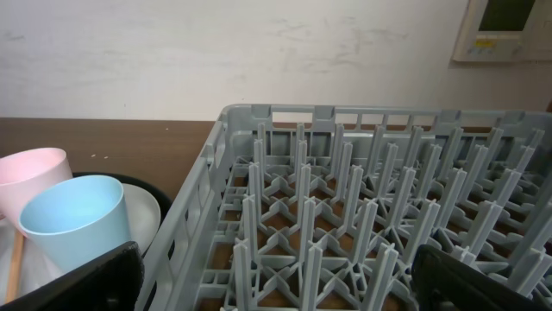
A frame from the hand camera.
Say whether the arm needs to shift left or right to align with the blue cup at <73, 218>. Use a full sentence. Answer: To center on the blue cup at <73, 218>, the arm must translate left.
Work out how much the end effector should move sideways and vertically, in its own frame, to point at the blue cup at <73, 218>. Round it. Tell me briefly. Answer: It's 20 centimeters to the left and 10 centimeters down.
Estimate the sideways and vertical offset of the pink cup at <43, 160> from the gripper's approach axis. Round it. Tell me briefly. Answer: It's 26 centimeters to the left and 7 centimeters down.
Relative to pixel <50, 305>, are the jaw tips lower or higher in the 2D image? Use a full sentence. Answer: In the 2D image, the jaw tips appear higher than pixel <50, 305>.
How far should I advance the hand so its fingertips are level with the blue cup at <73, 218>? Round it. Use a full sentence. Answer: The along-axis distance from the fingertips to the blue cup at <73, 218> works out to 15 centimeters.
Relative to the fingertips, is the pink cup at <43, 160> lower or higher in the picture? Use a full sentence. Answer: In the picture, the pink cup at <43, 160> appears higher than the fingertips.
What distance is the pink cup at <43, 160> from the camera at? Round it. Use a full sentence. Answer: The z-distance from the camera to the pink cup at <43, 160> is 32 centimeters.
